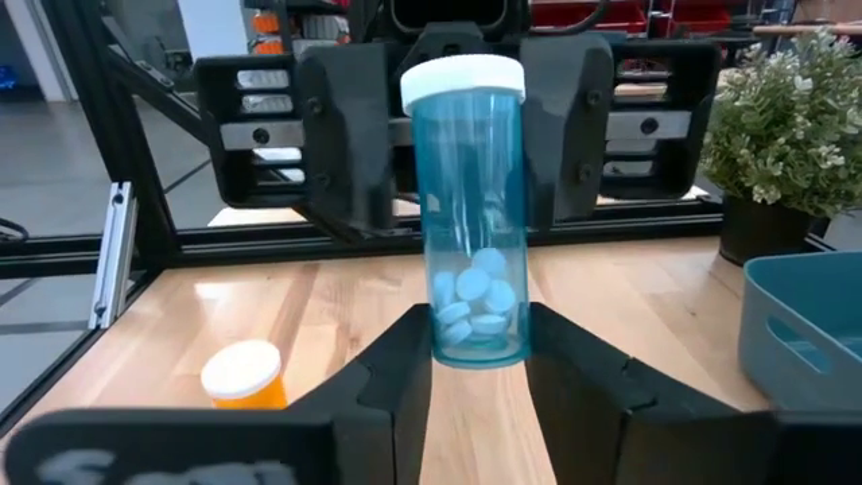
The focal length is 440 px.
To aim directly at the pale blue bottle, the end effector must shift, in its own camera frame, up.
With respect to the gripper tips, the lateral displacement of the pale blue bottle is 3mm to the left.
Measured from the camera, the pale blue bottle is 90mm away.
